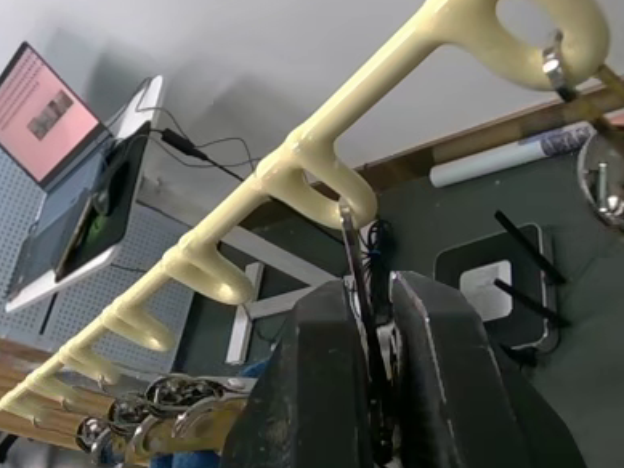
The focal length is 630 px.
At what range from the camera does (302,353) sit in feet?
0.242

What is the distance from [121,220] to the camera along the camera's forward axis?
1.034 metres

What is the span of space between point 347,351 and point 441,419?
0.014 m

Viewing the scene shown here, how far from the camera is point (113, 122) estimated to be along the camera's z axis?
1249 mm

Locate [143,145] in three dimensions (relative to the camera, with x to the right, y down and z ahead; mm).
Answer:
(-287, -152, 1070)

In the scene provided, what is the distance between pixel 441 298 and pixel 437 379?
17 mm

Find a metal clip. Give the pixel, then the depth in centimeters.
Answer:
[353,255], 9.7 centimeters

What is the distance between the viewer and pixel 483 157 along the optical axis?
4.185 feet

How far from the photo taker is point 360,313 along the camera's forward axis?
0.303 feet

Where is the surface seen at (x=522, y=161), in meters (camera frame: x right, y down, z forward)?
(0.411, -0.143, 1.222)

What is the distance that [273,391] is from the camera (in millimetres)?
72

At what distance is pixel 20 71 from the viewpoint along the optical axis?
1217mm

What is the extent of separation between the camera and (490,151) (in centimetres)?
127.4
